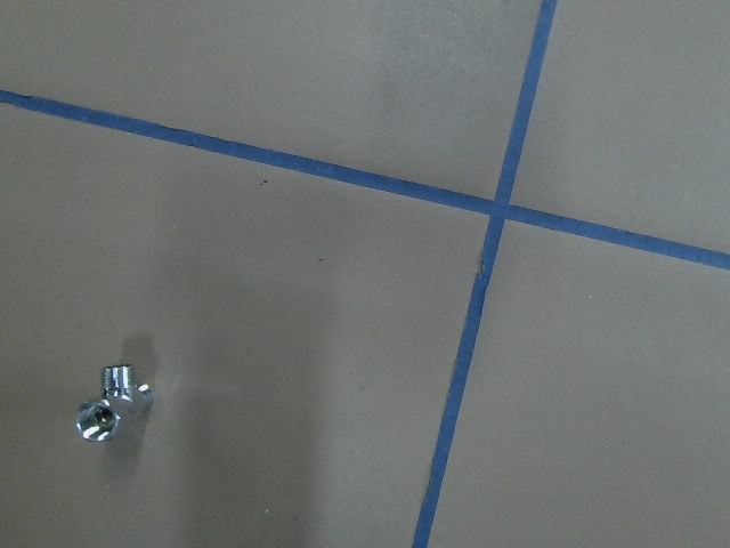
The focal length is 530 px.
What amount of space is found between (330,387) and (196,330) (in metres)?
0.099

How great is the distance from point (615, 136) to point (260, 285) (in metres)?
0.261

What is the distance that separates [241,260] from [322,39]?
0.525 ft

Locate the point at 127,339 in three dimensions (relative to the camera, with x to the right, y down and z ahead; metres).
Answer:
(-0.163, 0.046, 0.360)

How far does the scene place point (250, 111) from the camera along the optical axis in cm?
35.8

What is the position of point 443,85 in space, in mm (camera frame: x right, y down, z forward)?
(52, -127, 357)

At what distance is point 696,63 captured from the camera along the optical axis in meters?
0.356

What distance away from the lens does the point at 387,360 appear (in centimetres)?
35.9

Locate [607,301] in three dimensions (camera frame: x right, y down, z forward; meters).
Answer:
(0.163, 0.020, 0.357)

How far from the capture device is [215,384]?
1.179 feet

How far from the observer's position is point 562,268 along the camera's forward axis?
357 millimetres

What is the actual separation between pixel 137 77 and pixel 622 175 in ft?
1.101

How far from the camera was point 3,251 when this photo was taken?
360 mm

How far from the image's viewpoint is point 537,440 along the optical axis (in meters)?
0.358

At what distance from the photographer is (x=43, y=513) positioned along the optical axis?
36.0 cm

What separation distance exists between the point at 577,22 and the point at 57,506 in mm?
484

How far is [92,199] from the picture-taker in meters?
0.359

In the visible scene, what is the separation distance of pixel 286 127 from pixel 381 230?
0.095 m
